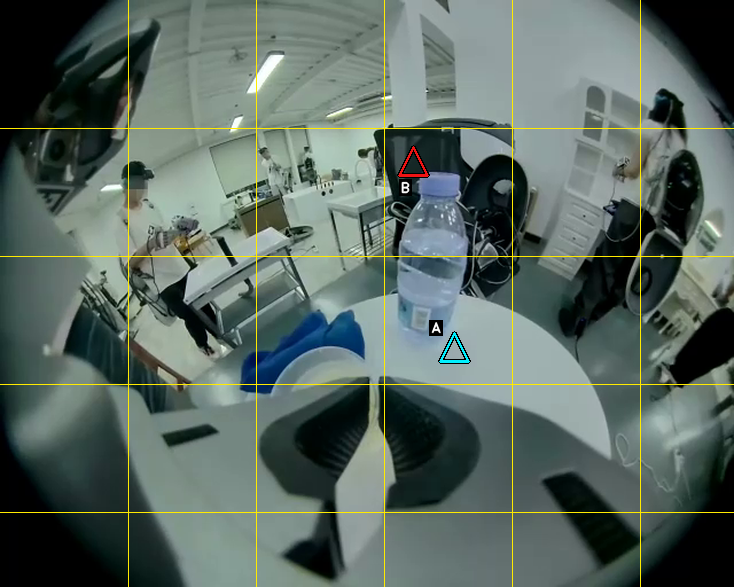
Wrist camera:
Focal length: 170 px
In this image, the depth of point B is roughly 64.9 centimetres.
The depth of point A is 21.4 centimetres.
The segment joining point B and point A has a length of 78.9 centimetres.
